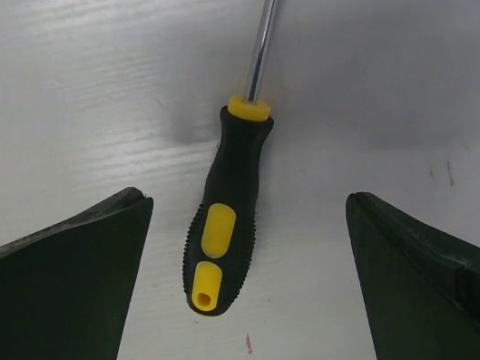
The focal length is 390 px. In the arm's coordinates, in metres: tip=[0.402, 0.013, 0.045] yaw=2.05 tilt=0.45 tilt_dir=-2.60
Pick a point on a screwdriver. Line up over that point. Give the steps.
Screwdriver: at (223, 228)
Spot straight below the gripper: (248, 176)
Offset right in the image ≈ -0.009 m
Offset up in the image ≈ -0.020 m
Image right, in the arm's axes = (cos(yaw), sin(yaw)) = (cos(2.05), sin(2.05)) = (-0.461, 0.887)
Image up, in the arm's axes = (-sin(yaw), cos(yaw)) = (-0.887, -0.461)
Move = offset right * image right + offset up * image up = -0.009 * (-0.461, 0.887) + (-0.020) * (-0.887, -0.461) = (0.022, 0.001) m
Goal = tip + move = (0.402, 0.013) + (0.022, 0.001) = (0.424, 0.014) m
Distance to move = sqrt(0.022^2 + 0.001^2) = 0.022 m
Lined up before moving (within 0.02 m)? 0.022 >= 0.02, so no
